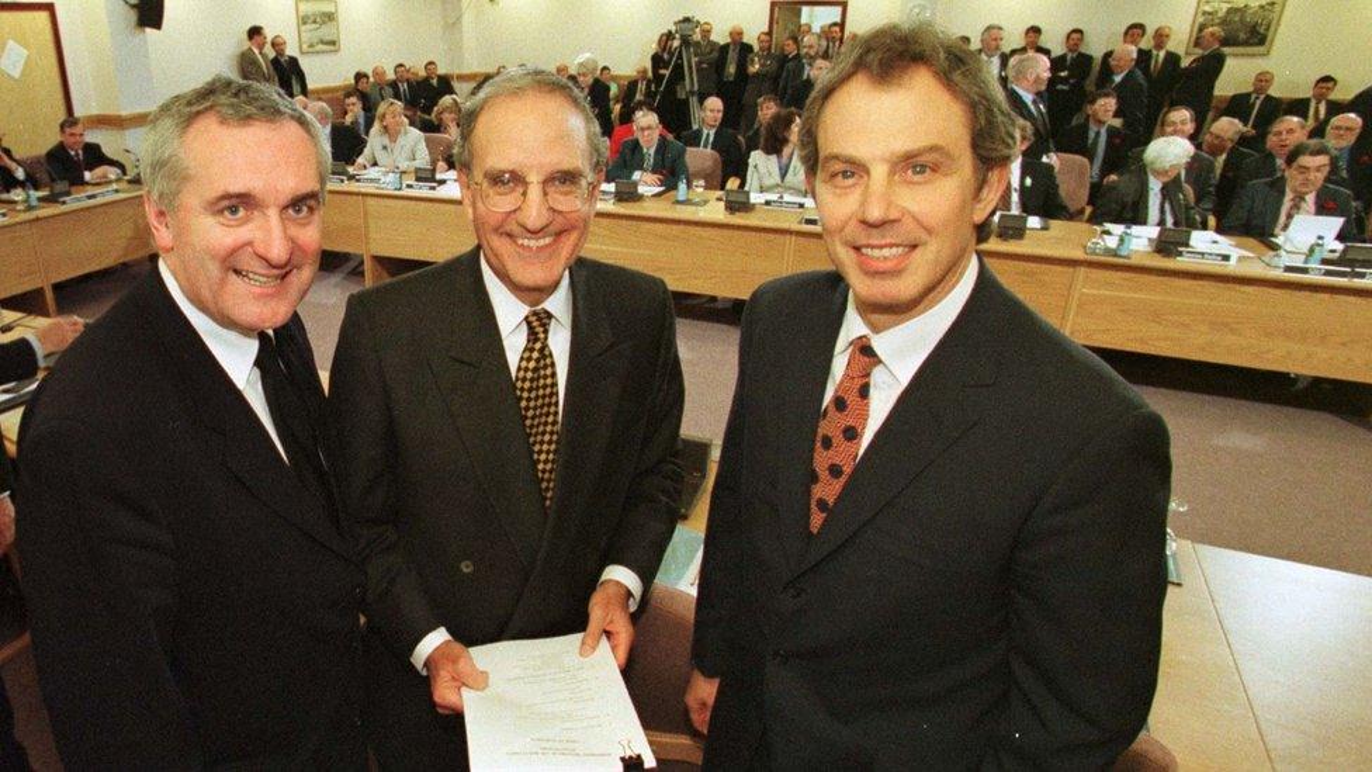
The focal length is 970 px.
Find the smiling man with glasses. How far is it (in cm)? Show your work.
Pixel: (505, 423)
Endpoints: (454, 767), (561, 80)
Size in pixels = √((561 - 454)² + (767 - 80)²) = 695 px
Real size ≈ 84.8 cm
Depth = focal length × real size / size in pixels = 970 × 84.8 / 695 = 118.4 cm
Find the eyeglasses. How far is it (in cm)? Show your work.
Pixel: (518, 189)
Endpoints: (477, 190), (589, 191)
Size in pixels = √((589 - 477)² + (191 - 190)²) = 112 px
Real size ≈ 13.0 cm
Depth = focal length × real size / size in pixels = 970 × 13.0 / 112 = 112.6 cm
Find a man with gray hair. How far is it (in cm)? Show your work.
Pixel: (922, 474)
Endpoints: (894, 24), (939, 767)
Size in pixels = √((939 - 894)² + (767 - 24)²) = 744 px
Real size ≈ 73.3 cm
Depth = focal length × real size / size in pixels = 970 × 73.3 / 744 = 95.6 cm
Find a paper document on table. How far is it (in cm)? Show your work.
Pixel: (551, 709)
Endpoints: (463, 695), (641, 724)
Size in pixels = √((641 - 463)² + (724 - 695)²) = 180 px
Real size ≈ 20.1 cm
Depth = focal length × real size / size in pixels = 970 × 20.1 / 180 = 108.3 cm
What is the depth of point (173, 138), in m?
0.99
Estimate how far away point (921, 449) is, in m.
0.94
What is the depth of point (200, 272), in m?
1.01
